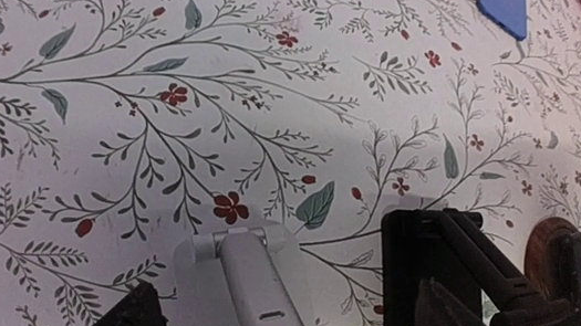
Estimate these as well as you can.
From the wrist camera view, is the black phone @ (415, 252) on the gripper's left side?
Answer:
no
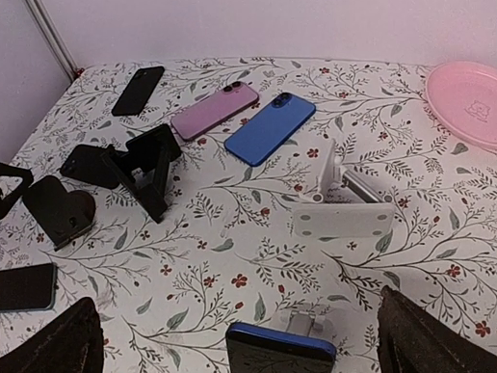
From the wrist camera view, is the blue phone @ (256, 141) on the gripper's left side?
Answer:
no
